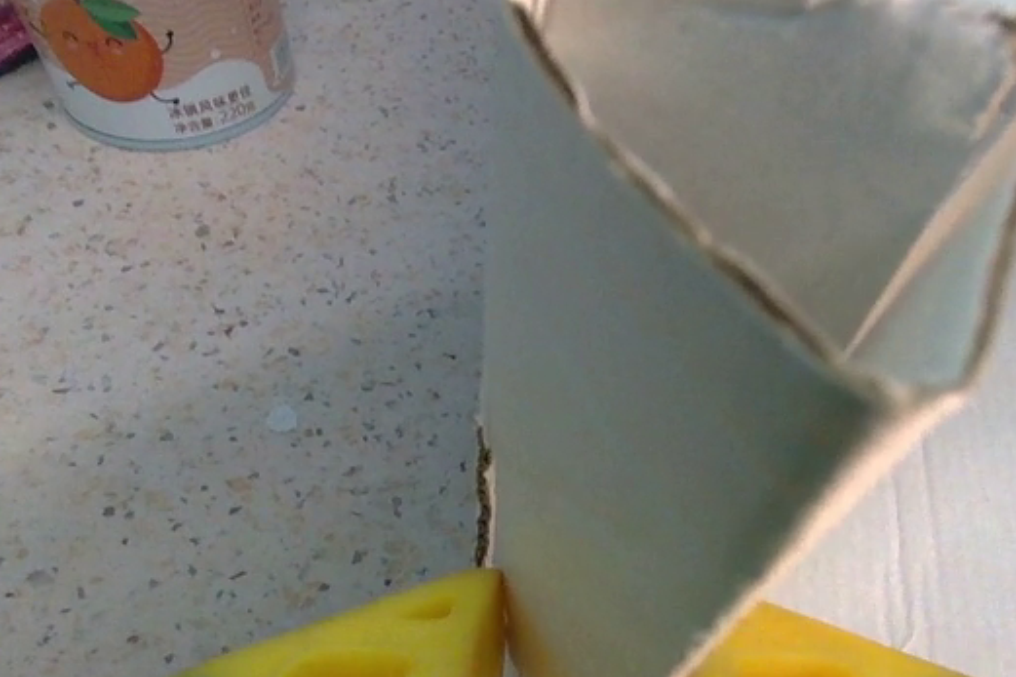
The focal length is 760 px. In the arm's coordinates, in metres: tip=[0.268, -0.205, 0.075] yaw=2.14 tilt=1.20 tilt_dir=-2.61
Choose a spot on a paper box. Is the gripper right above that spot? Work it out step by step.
Paper box: at (765, 170)
Going straight down, the gripper lands at: (573, 613)
Error right in the picture ≈ 0.004 m
Error up in the picture ≈ -0.001 m
Picture right, in the arm's axes = (cos(yaw), sin(yaw)) = (cos(2.14), sin(2.14)) = (-0.539, 0.842)
Picture up, in the arm's axes = (-sin(yaw), cos(yaw)) = (-0.842, -0.539)
Move = error right * picture right + error up * picture up = 0.004 * (-0.539, 0.842) + (-0.001) * (-0.842, -0.539) = (-0.001, 0.004) m
Target = tip + move = (0.268, -0.205) + (-0.001, 0.004) = (0.267, -0.201) m
Distance to move = sqrt((-0.001)^2 + 0.004^2) = 0.004 m
Lined up (within 0.02 m)? 0.004 < 0.02, so yes
